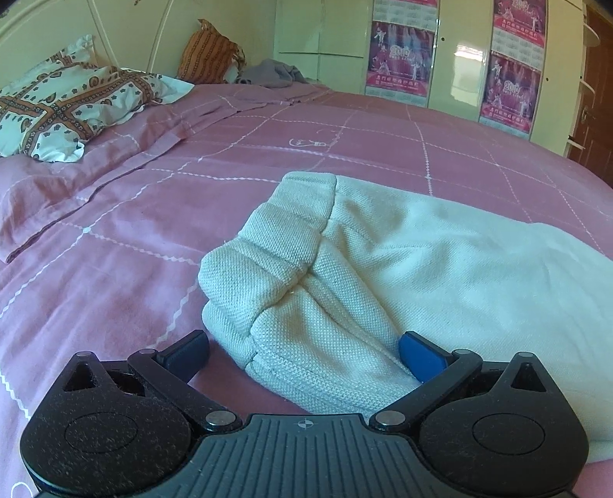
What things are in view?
A pale garment, a purple bed cover, a white patterned pillow, an orange-brown patterned item, a grey cloth, a headboard, cabinets, posters and a black gripper.
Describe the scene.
A black gripper with blue inner pads reaches toward a crumpled, pale knit garment on a bed with a purple cover stitched in white lines. Patterned pillows or cushions sit at the far left by a cream headboard. Pale cabinets with pink and purple posters stand in the background.
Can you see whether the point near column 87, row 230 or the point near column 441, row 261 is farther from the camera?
The point near column 87, row 230.
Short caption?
Gripper at a pale garment on a bed
